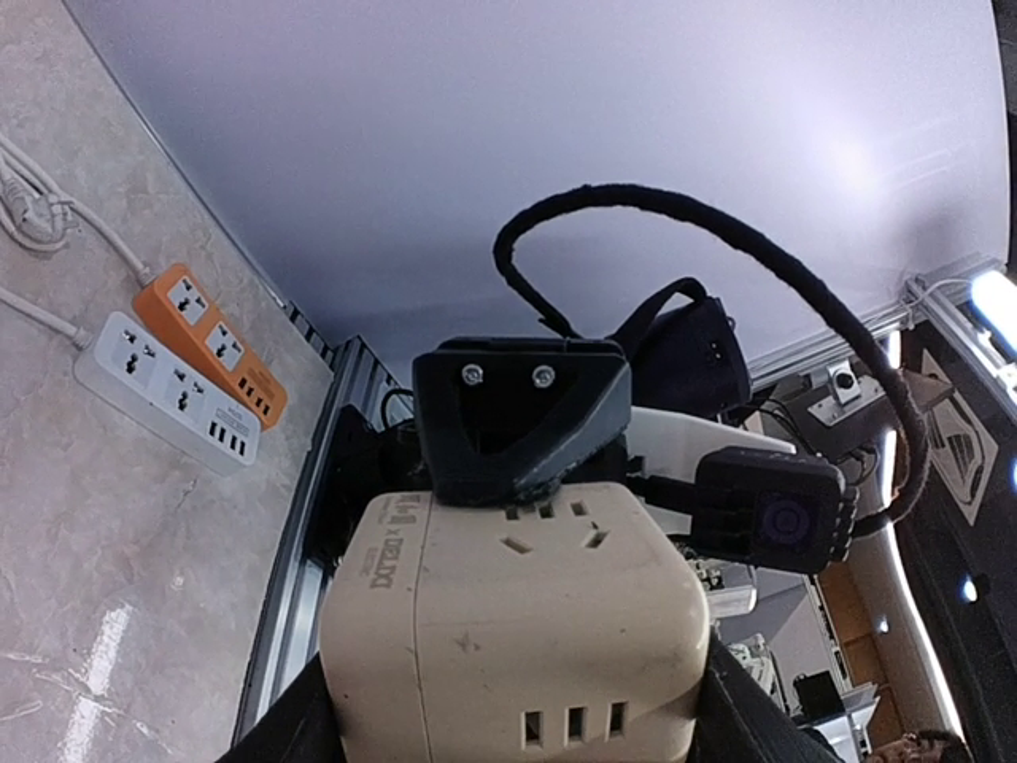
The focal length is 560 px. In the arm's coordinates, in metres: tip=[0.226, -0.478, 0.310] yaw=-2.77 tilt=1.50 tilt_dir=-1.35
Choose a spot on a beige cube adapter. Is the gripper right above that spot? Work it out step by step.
Beige cube adapter: at (537, 631)
Spot straight below the gripper: (2, 697)
Offset right in the picture ~ -0.024 m (measured in the arm's xy plane; from this camera angle, the point appears right of the landing spot)
Offset up in the picture ~ -0.010 m (measured in the arm's xy plane; from this camera angle, the point appears above the landing spot)
Picture right, in the arm's axes = (cos(yaw), sin(yaw)) = (cos(-2.77), sin(-2.77)) = (-0.932, -0.363)
Picture up, in the arm's axes = (-sin(yaw), cos(yaw)) = (0.363, -0.932)
Move = offset right * picture right + offset up * picture up = -0.024 * (-0.932, -0.363) + (-0.010) * (0.363, -0.932) = (0.019, 0.018) m
Goal = tip + move = (0.226, -0.478) + (0.019, 0.018) = (0.245, -0.460) m
Length of the move = sqrt(0.019**2 + 0.018**2) = 0.026 m
Lined up (within 0.02 m)? 0.026 >= 0.02, so no
